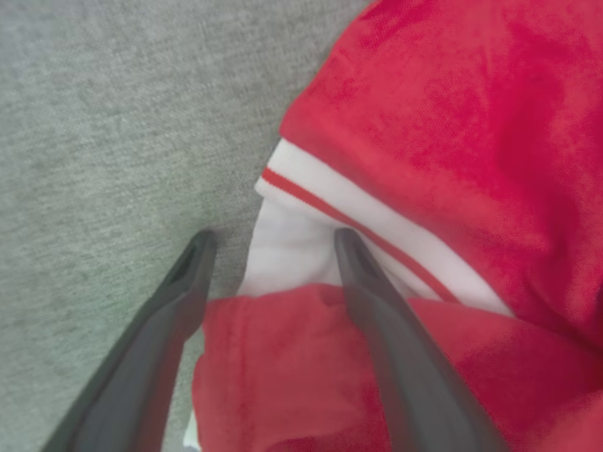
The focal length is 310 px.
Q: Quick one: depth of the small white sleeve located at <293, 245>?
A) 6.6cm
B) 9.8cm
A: B
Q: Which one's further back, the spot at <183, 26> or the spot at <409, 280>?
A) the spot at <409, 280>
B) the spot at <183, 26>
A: A
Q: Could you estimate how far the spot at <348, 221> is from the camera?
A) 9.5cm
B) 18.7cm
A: A
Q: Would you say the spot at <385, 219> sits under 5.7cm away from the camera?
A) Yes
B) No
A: B
